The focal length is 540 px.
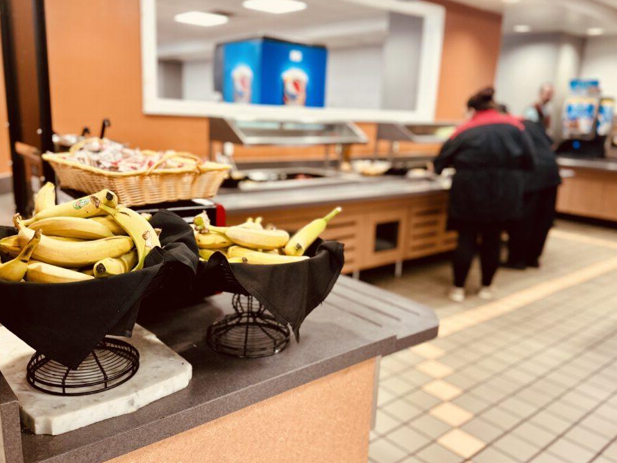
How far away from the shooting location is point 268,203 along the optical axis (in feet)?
12.6

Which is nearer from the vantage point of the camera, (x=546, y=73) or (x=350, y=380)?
(x=350, y=380)

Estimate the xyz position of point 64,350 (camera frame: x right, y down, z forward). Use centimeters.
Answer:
(-43, 21, 93)

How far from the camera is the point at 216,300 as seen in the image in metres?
1.68

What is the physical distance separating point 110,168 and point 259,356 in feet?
2.67

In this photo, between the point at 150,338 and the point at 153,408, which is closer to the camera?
the point at 153,408

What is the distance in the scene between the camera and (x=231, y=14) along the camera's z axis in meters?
9.65

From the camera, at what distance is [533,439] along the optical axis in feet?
8.89

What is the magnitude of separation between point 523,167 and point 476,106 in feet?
2.15

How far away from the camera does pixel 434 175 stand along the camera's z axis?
5.65 m

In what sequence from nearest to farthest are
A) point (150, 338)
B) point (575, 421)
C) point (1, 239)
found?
point (1, 239) < point (150, 338) < point (575, 421)

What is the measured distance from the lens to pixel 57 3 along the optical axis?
3.83 meters

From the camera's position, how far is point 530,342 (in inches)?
154

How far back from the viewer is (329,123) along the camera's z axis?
4.97 meters

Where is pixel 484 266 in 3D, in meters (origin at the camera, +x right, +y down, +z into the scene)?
(1.57, 0.32, 4.83)

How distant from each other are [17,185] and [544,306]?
419cm

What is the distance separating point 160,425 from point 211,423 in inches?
6.7

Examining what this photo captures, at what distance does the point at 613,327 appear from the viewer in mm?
4290

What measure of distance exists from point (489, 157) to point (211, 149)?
2.26 m

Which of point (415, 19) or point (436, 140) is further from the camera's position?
point (415, 19)

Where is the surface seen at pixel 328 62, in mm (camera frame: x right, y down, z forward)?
(511, -4351, 13879)

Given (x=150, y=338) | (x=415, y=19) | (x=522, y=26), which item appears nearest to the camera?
(x=150, y=338)

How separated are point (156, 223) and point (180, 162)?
25.3 inches
